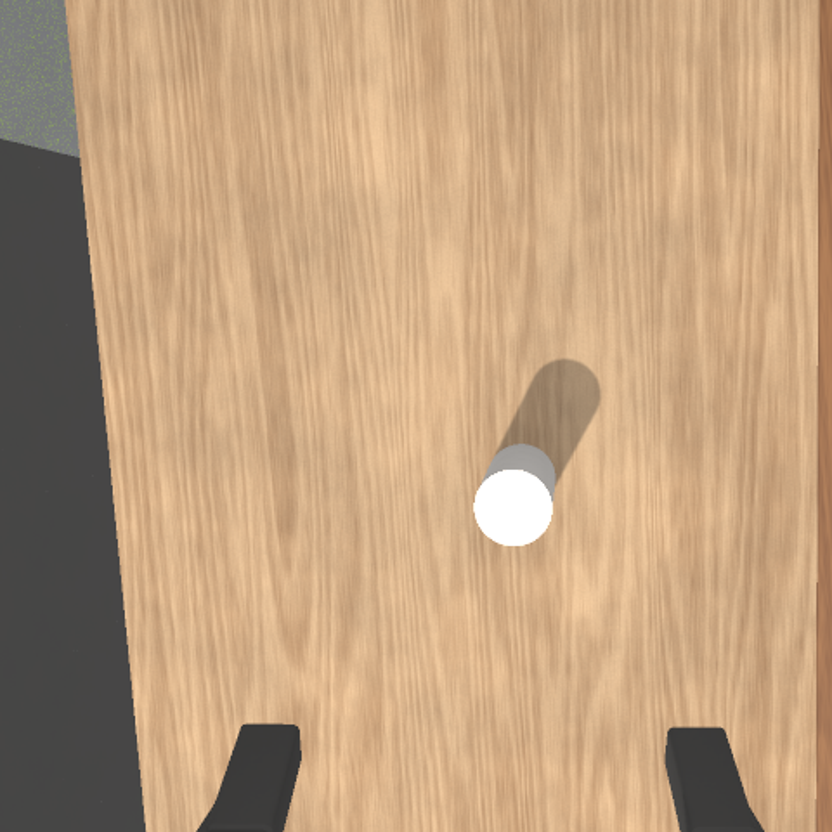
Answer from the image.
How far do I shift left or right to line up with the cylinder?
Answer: 0.4 inches to the right
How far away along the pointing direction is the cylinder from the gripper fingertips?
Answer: 7.8 inches
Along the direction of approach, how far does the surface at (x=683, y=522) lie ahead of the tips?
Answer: 9.5 inches
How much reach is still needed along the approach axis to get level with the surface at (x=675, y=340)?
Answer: 10.3 inches
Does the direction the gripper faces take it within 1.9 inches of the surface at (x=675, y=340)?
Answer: no
